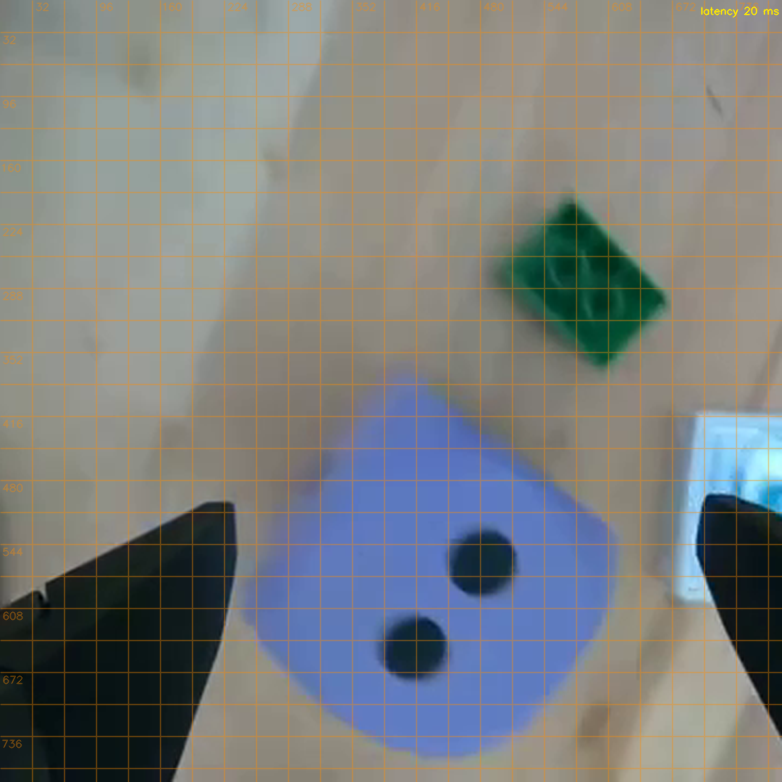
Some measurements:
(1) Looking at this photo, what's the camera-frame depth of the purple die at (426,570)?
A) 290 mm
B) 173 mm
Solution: B) 173 mm
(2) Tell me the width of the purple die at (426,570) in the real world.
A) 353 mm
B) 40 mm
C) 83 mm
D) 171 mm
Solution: C) 83 mm
